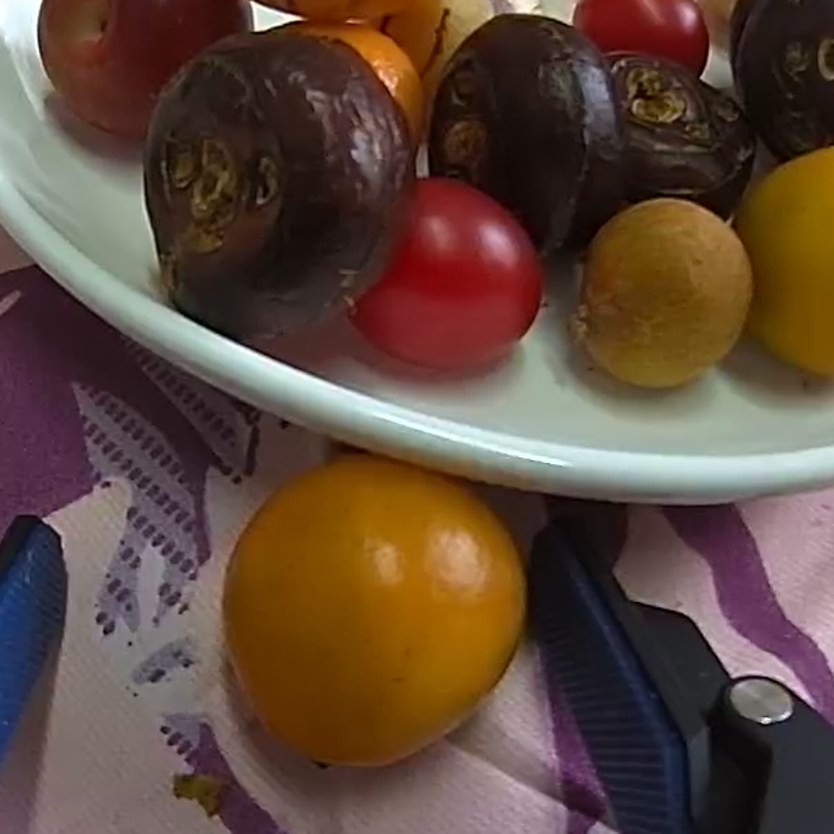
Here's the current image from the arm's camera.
Give me the width of the orange fruit @ x=371, y=597, please. Reply in plain English.
=> The real-world width of the orange fruit @ x=371, y=597 is close to 3.6 cm.
What distance separates the orange fruit @ x=371, y=597 from the camera? Reply in plain English.
=> The range from the camera to the orange fruit @ x=371, y=597 is 8.8 cm.
Find the depth of the white plate @ x=749, y=428. Reply in plain English.
=> From the look of it, the white plate @ x=749, y=428 is 11.9 cm from the camera.
